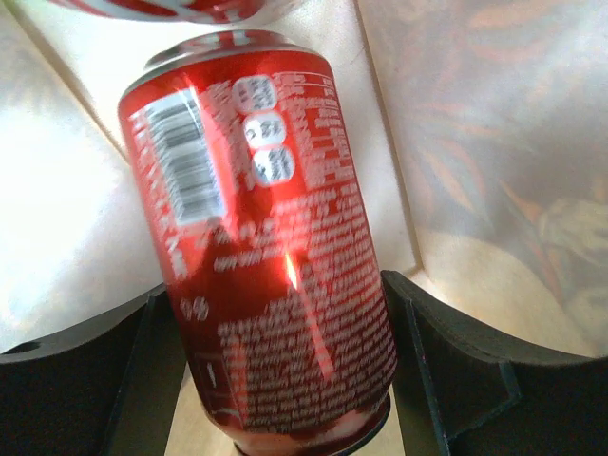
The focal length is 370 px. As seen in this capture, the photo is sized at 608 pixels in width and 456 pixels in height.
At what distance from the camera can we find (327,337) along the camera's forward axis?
0.294 feet

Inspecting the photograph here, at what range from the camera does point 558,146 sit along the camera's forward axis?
0.091 meters

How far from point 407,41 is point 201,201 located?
0.294 ft

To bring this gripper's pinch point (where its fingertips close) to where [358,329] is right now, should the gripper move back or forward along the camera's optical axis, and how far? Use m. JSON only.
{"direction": "back", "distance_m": 0.054}

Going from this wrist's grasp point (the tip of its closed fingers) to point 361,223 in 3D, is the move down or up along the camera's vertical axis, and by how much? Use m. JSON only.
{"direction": "up", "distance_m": 0.021}

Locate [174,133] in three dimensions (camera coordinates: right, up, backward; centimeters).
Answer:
(-3.1, 2.3, -8.6)

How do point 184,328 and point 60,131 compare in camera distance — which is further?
point 60,131

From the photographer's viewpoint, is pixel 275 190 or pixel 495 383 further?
pixel 275 190

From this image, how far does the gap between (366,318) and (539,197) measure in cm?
5.9

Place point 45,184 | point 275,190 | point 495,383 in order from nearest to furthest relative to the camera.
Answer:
point 495,383, point 275,190, point 45,184

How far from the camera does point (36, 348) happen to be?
0.243 feet

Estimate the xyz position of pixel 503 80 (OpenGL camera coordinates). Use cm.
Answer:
(5.3, 4.1, -9.9)

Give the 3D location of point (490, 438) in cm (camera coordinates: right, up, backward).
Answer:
(3.3, -3.7, -6.6)

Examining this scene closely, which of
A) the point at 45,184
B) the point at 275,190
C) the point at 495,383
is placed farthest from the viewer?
the point at 45,184

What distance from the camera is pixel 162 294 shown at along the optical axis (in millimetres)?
113

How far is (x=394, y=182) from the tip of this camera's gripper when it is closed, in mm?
61

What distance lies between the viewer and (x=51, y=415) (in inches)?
2.43

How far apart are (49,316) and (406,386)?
0.370 ft

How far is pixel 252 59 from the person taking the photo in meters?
0.086

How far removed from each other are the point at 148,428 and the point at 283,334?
0.048 metres

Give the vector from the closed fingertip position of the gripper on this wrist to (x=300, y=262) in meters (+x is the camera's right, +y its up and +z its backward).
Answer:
(0.006, 0.011, 0.061)

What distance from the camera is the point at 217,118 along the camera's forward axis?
0.085 metres

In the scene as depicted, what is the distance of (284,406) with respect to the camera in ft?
0.288

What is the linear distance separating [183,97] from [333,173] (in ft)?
0.131

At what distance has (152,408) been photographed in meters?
0.101

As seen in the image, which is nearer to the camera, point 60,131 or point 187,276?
point 187,276

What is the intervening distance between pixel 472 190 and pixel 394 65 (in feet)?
0.173
